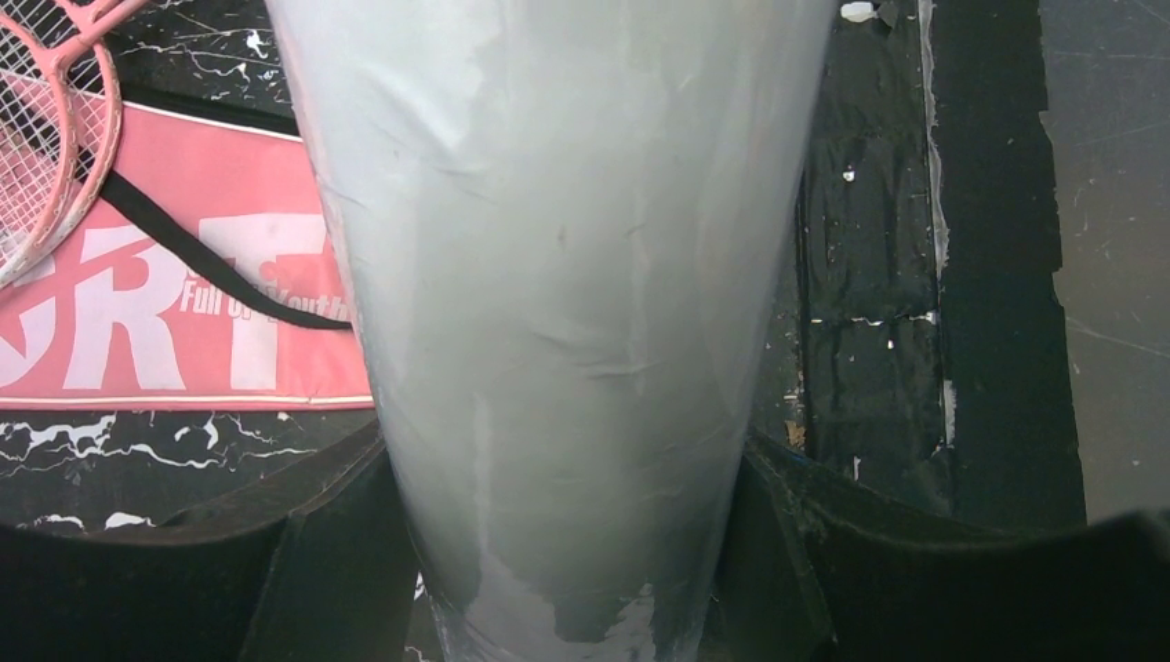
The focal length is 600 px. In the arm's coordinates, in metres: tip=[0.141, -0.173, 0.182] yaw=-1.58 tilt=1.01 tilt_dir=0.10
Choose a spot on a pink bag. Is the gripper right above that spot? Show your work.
Pink bag: at (127, 337)
Going straight down, the gripper lands at: (565, 407)
Gap right in the image ≈ -0.297 m
Gap up in the image ≈ 0.040 m
Image right, in the arm's axes = (cos(yaw), sin(yaw)) = (cos(-1.58), sin(-1.58)) = (-0.009, -1.000)
Image up, in the arm's axes = (-sin(yaw), cos(yaw)) = (1.000, -0.009)
Move = gap right × image right + gap up × image up = -0.297 × (-0.009, -1.000) + 0.040 × (1.000, -0.009) = (0.043, 0.297) m
Target = tip + move = (0.141, -0.173) + (0.043, 0.297) = (0.184, 0.124) m
Length of the move = √(0.043² + 0.297²) = 0.300 m
Lined up (within 0.02 m)? 0.300 ≥ 0.02, so no
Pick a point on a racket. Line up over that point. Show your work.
Racket: at (58, 79)
Going straight down, the gripper lands at: (565, 407)
Gap right in the image ≈ -0.348 m
Gap up in the image ≈ 0.200 m
Image right, in the arm's axes = (cos(yaw), sin(yaw)) = (cos(-1.58), sin(-1.58)) = (-0.009, -1.000)
Image up, in the arm's axes = (-sin(yaw), cos(yaw)) = (1.000, -0.009)
Move = gap right × image right + gap up × image up = -0.348 × (-0.009, -1.000) + 0.200 × (1.000, -0.009) = (0.203, 0.346) m
Target = tip + move = (0.141, -0.173) + (0.203, 0.346) = (0.344, 0.173) m
Length of the move = √(0.203² + 0.346²) = 0.401 m
Lined up to begin with (within 0.02 m)? 0.401 ≥ 0.02, so no
